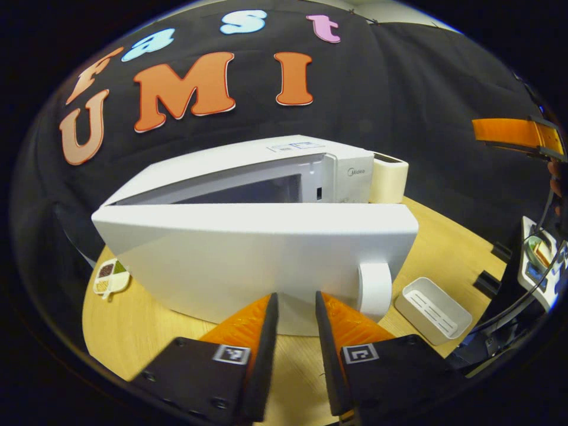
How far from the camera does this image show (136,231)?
125mm

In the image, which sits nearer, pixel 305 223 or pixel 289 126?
pixel 305 223

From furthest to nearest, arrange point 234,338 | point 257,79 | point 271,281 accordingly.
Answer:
point 257,79 → point 271,281 → point 234,338

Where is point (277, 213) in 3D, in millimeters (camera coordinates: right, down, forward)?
(-4, 1, 115)

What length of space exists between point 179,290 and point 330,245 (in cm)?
17.8

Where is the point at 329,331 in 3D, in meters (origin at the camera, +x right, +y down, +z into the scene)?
(0.025, 0.075, 0.083)

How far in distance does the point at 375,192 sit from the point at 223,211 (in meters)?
0.492

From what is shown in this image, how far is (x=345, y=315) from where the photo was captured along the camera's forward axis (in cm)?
9.9

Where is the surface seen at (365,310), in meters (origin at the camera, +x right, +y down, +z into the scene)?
(0.054, 0.074, 0.103)

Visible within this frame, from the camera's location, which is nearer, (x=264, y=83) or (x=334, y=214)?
(x=334, y=214)

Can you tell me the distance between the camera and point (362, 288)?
0.104 m

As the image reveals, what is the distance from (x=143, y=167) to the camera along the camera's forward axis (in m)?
0.518

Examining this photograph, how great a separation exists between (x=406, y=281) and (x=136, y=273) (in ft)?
1.402

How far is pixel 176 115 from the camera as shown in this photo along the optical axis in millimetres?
472

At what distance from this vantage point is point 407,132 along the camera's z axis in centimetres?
64.3

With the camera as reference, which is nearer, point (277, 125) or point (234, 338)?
point (234, 338)

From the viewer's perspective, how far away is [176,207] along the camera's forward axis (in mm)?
131

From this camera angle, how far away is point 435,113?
57.8 cm

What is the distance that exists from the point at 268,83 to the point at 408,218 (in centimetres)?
69.3

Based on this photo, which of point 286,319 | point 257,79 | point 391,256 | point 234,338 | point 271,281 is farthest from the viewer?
point 257,79

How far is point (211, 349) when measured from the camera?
0.199ft

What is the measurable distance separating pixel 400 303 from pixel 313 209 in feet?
0.857

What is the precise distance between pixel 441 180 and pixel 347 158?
31.92 inches
